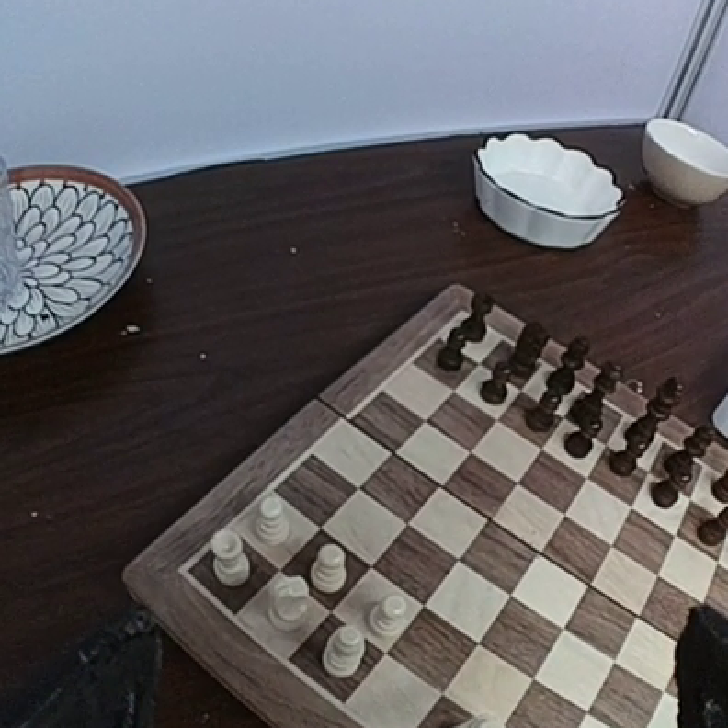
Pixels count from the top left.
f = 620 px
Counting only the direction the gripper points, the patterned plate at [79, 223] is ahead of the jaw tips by 351 mm.
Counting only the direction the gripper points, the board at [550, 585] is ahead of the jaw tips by 142 mm.
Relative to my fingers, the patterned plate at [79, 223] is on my left.
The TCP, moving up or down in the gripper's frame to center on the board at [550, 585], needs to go 143 mm down.
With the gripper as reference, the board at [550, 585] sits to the right.
